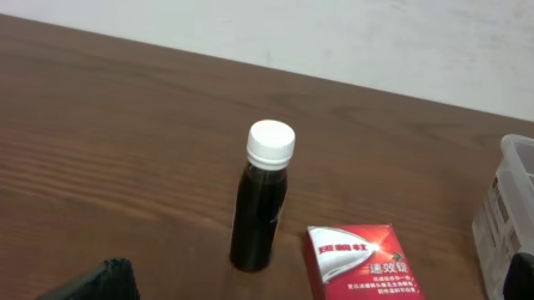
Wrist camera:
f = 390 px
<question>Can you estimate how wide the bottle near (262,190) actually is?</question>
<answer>29 millimeters</answer>
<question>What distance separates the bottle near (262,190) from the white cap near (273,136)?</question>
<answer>37 millimeters</answer>
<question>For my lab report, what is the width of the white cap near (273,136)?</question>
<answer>28 millimeters</answer>
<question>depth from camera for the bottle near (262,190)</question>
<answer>250 millimeters</answer>
